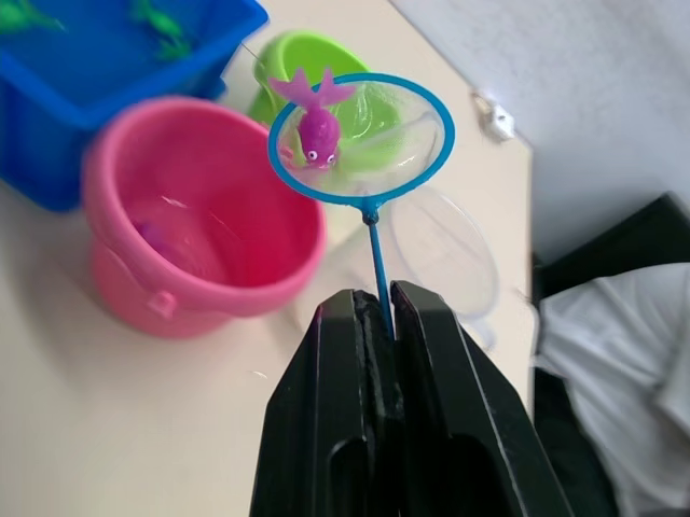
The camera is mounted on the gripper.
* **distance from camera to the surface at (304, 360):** 0.067 m.
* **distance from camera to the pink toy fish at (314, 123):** 0.172 m.
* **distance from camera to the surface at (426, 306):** 0.075 m.
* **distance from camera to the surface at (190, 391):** 0.232 m.
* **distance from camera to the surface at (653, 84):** 0.662 m.
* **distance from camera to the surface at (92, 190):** 0.169 m.
